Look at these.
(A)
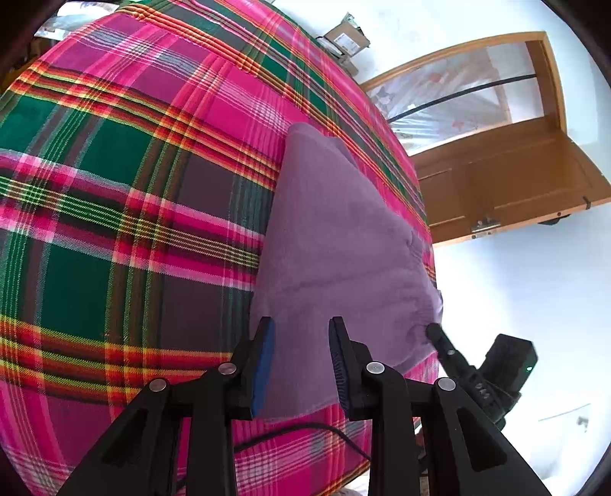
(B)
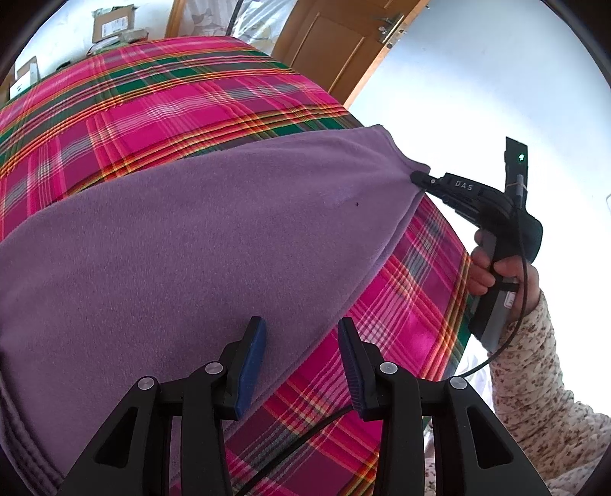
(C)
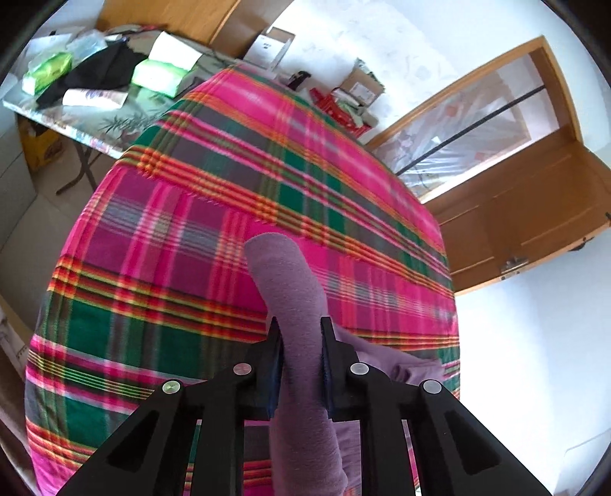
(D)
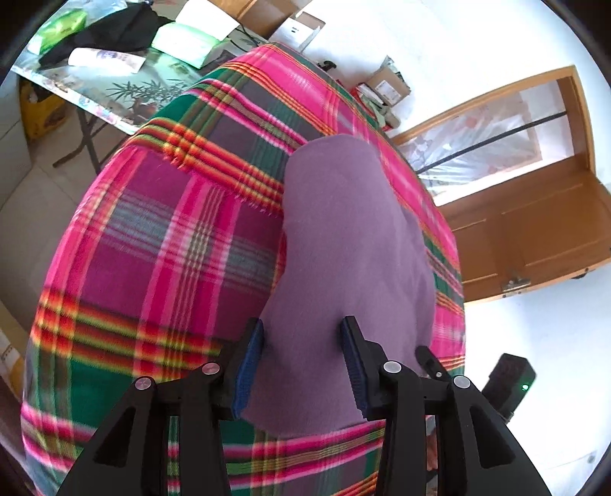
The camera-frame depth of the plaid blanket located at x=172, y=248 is 10.5 cm.
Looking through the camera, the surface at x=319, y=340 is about 11.3 cm away.
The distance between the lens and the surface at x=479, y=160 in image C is 142.0 cm.
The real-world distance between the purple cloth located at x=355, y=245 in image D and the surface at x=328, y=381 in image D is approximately 7.9 cm.
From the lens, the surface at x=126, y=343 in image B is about 9.3 cm away.
